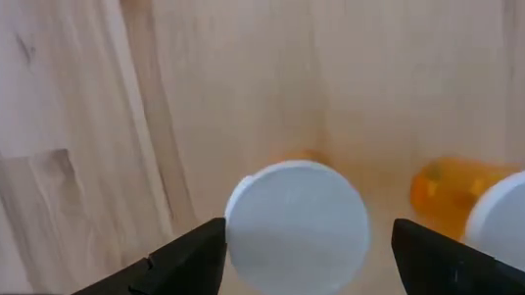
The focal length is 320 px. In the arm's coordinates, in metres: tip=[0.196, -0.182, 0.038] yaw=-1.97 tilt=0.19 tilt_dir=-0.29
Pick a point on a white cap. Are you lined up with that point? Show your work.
White cap: at (297, 214)
Spot straight below the gripper: (316, 234)
Error right in the image ≈ -0.007 m
Error up in the image ≈ 0.010 m
Image right, in the arm's axes = (cos(yaw), sin(yaw)) = (cos(-1.97), sin(-1.97)) = (-0.389, -0.921)
Image up, in the arm's axes = (-sin(yaw), cos(yaw)) = (0.921, -0.389)
Move = error right × image right + error up × image up = -0.007 × (-0.389, -0.921) + 0.010 × (0.921, -0.389) = (0.012, 0.003) m
Target = tip + move = (0.196, -0.182) + (0.012, 0.003) = (0.208, -0.179) m
Distance to move = √(0.012² + 0.003²) = 0.012 m
Lined up (within 0.02 m)? 0.012 < 0.02, so yes
